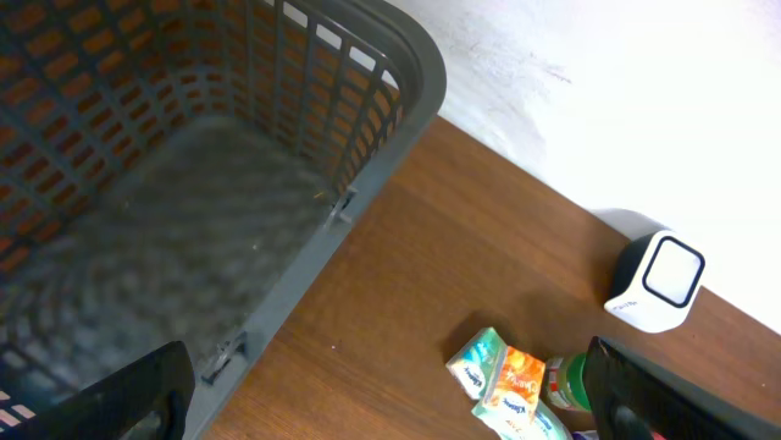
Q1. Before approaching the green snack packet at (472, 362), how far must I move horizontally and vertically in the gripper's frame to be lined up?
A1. The alignment correction needed for the green snack packet at (472, 362) in the gripper's frame is 9.7 cm right and 28.9 cm down.

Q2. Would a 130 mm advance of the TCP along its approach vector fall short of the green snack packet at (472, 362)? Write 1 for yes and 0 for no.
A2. 1

